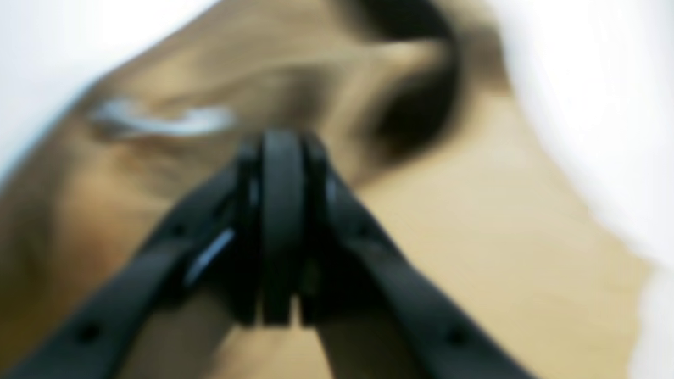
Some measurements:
Depth to the point at (x=214, y=209), please.
3.5 in.
Tell me the distance from the viewpoint to the point at (x=165, y=297).
2.7 in.
The point at (x=214, y=209) to the point at (x=386, y=317), how far?
1.6 in.
Along the viewing direction, how far away is the point at (x=403, y=281)?
3.0 in.
